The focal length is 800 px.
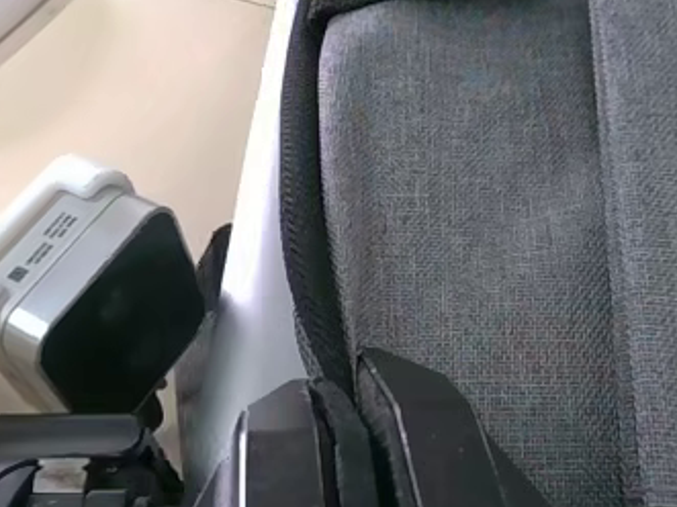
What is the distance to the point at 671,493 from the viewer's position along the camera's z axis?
0.08 m

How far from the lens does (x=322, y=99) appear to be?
13.3 centimetres

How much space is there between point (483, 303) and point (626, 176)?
25 mm

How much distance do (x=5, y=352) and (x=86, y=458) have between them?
2.6 centimetres

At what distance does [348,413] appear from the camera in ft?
0.26

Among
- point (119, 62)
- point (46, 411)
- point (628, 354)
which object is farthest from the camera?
point (119, 62)

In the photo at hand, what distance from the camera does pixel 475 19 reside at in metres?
0.14

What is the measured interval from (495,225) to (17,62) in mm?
306

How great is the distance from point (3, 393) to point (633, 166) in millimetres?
108

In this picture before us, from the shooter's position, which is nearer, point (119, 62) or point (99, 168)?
point (99, 168)

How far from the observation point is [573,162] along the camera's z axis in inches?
4.85

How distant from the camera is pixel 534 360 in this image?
10.5 cm

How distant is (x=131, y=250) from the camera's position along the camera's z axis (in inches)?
5.63

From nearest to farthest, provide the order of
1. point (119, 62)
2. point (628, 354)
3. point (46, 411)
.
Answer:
point (628, 354) → point (46, 411) → point (119, 62)

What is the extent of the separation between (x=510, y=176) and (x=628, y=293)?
3.0 cm

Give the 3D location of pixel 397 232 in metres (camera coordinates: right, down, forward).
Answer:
(0.008, -0.003, 0.118)

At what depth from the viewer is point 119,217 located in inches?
5.72

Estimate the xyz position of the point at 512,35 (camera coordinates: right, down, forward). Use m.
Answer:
(0.029, -0.036, 0.141)

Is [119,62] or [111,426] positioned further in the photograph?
[119,62]

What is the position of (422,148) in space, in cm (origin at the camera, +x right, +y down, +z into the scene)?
(1.2, -1.6, 12.7)

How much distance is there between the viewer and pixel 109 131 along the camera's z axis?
313mm

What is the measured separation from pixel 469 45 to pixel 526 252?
0.04 meters

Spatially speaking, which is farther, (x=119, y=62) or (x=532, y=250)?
(x=119, y=62)
